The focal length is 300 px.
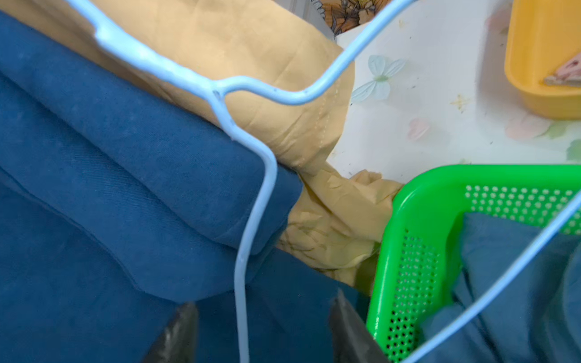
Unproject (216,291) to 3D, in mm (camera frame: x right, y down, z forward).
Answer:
(-51, 67, 206)

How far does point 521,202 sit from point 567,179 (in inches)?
1.87

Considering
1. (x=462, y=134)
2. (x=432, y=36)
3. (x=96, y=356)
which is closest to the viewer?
(x=96, y=356)

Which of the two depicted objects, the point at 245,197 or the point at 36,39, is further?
the point at 245,197

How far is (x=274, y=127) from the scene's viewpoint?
172 millimetres

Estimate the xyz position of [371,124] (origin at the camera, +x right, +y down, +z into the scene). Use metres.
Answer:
(0.143, -0.100, 0.552)

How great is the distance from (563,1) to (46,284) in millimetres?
656

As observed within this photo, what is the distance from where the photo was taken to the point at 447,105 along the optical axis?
1.561 feet

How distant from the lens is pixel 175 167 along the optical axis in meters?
0.15

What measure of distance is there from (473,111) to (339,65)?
1.183 ft

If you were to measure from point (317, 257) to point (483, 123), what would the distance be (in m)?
0.30

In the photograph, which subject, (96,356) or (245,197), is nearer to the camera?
(245,197)

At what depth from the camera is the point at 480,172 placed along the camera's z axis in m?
0.32

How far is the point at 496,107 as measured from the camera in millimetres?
430

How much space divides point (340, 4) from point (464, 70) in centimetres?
36.1

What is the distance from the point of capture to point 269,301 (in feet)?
0.95

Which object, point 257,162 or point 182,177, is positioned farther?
point 257,162

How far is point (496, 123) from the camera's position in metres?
0.42

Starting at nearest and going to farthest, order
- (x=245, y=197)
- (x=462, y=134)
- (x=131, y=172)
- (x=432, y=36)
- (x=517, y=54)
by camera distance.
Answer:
(x=131, y=172) → (x=245, y=197) → (x=517, y=54) → (x=462, y=134) → (x=432, y=36)

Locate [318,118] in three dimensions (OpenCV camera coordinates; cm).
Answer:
(1.6, -3.7, 18.2)

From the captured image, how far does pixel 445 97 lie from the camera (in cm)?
48.4

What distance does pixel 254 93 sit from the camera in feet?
0.52

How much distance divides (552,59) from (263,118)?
0.44m
